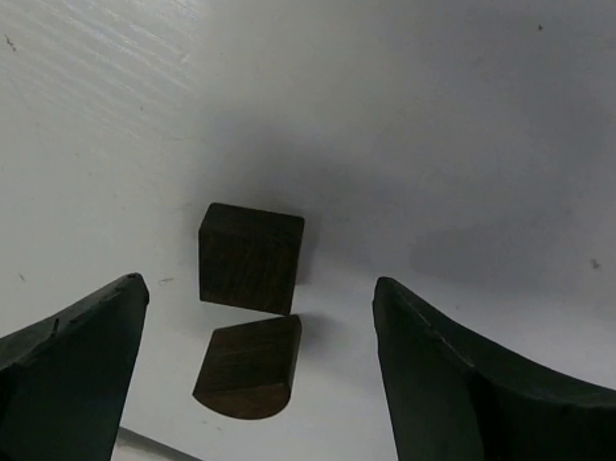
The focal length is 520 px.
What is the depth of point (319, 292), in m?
0.177
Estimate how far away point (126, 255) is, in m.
0.181
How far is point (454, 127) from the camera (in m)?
0.134
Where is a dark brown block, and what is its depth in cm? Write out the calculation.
Pixel: (249, 247)
Edges: (199, 250), (296, 266)
Apparent size = sqrt((296 - 199)^2 + (266 - 250)^2) = 98 px
Physical size: about 2.9 cm
Depth = focal length * physical size / apparent size = 520 * 2.9 / 98 = 15.4 cm
